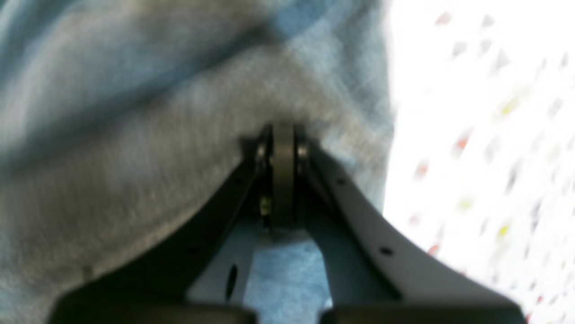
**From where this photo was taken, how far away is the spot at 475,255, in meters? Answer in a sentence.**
It's about 0.139 m away.

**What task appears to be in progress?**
Handling or grasping a piece of fabric.

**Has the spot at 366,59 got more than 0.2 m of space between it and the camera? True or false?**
false

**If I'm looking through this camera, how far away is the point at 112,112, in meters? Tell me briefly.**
Estimated at 0.097 m.

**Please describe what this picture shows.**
The picture shows a blurry close-up of crumpled blue-grey fabric with dark gripper fingers in front of it, beside a white surface with small multicoloured speckles.

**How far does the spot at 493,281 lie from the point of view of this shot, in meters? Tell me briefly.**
Depth: 0.146 m.

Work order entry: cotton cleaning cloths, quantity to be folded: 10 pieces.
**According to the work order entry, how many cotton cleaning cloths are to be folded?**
The work order specifies that 10 pieces are to be folded.

